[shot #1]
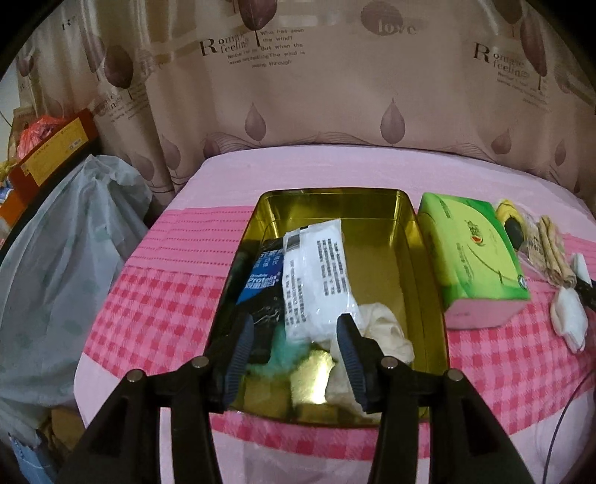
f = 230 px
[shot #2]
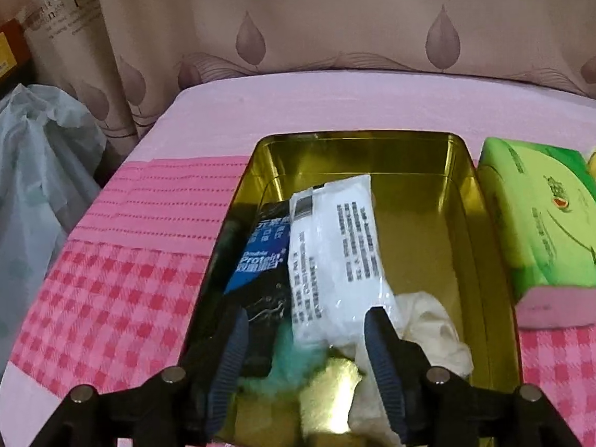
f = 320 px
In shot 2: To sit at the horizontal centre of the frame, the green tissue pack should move left.
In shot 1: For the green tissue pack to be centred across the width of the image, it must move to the left.
